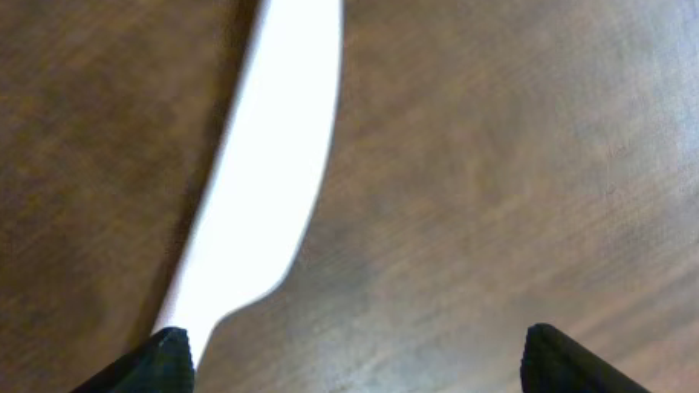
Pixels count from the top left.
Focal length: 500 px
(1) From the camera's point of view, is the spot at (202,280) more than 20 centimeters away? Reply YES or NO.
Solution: NO
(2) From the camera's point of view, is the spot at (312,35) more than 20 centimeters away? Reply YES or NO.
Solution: NO
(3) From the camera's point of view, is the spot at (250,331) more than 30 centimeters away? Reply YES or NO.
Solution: NO
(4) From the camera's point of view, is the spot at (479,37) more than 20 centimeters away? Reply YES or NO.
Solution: NO
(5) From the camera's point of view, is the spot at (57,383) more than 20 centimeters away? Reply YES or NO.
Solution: NO
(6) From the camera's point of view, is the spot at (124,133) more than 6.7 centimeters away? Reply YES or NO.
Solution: YES
